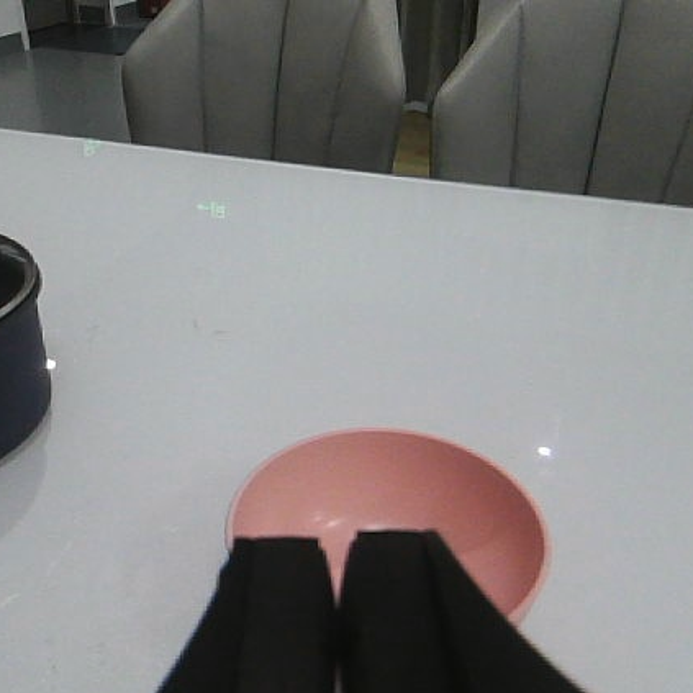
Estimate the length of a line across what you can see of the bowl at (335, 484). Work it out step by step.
Actual size ≈ 13.3 cm
Edge pixels: (241, 488), (548, 541)
Size in pixels = √((548 - 241)² + (541 - 488)²) = 312 px
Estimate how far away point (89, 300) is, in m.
0.630
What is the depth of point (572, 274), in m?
0.692
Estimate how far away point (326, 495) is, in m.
0.395
